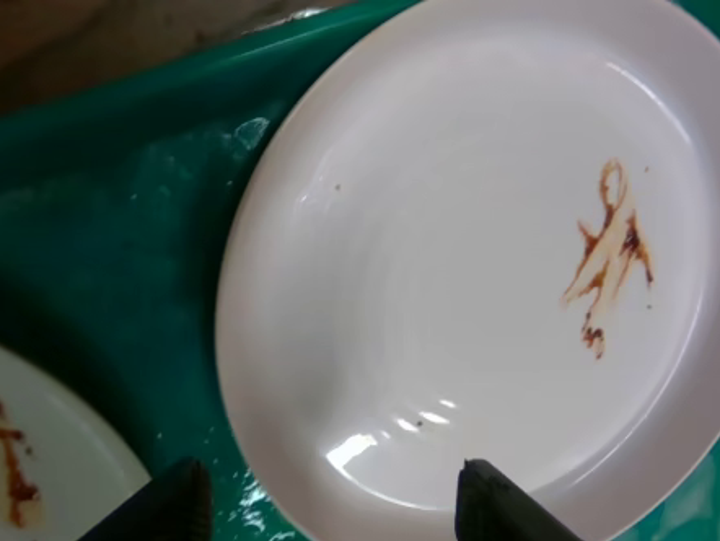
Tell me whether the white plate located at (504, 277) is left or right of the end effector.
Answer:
Right, I think.
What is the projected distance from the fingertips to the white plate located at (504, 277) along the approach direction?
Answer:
Looks like 3.4 inches.
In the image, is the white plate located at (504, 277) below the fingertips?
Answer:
No.
